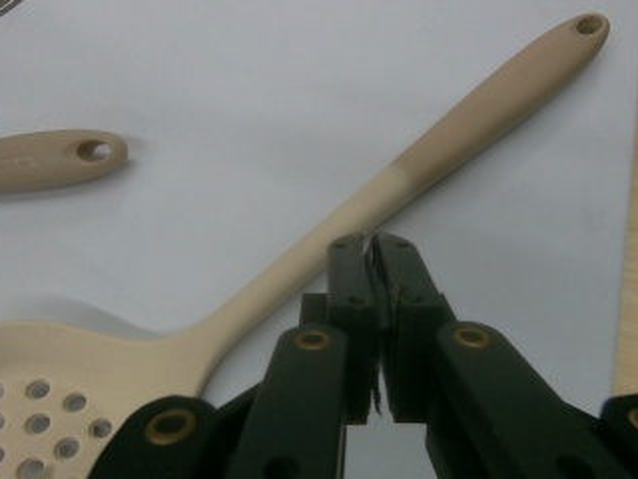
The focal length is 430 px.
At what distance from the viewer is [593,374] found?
0.488ft

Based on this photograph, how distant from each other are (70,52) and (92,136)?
2.86 inches

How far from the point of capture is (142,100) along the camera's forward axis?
21.2 centimetres

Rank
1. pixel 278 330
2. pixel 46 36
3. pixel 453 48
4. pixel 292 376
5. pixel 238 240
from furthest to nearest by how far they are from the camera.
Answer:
pixel 46 36 > pixel 453 48 > pixel 238 240 > pixel 278 330 > pixel 292 376

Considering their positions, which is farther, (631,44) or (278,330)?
(631,44)

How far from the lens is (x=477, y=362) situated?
0.063 m

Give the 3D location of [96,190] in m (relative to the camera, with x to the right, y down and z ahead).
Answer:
(-0.100, -0.022, 0.197)

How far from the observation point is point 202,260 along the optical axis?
181 millimetres

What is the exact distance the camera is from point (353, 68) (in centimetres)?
20.6

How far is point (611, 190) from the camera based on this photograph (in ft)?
0.561

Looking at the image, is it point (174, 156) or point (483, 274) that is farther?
point (174, 156)

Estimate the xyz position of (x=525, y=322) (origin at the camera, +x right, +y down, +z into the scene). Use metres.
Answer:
(0.076, 0.030, 0.157)

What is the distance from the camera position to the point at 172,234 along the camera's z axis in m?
0.186

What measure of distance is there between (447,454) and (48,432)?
142 millimetres

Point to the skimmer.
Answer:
(325, 240)

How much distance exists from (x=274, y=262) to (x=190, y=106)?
9.5 centimetres

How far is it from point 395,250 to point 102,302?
0.134 m

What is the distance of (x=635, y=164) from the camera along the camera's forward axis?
0.582 feet
